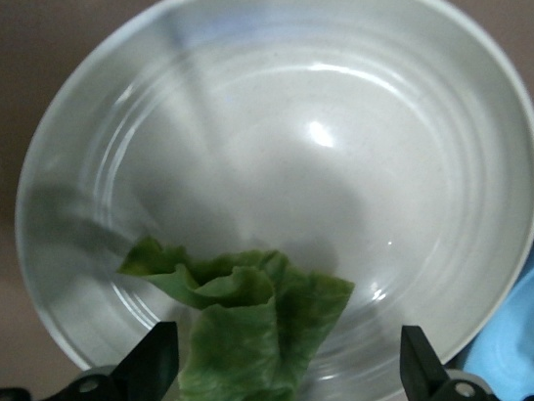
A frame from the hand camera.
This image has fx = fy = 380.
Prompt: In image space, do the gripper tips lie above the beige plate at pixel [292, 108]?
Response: No.

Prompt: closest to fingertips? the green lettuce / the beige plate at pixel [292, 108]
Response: The green lettuce.

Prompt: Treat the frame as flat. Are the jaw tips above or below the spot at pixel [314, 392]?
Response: Above.

